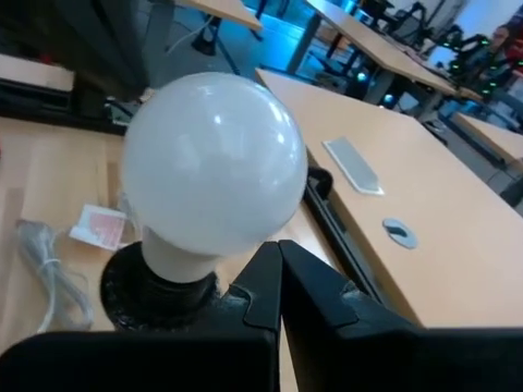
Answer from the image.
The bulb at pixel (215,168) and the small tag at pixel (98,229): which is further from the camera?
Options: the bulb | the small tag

the small tag

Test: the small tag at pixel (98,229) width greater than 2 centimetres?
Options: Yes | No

Yes

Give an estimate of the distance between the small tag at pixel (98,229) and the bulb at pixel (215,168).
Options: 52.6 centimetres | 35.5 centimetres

35.5 centimetres

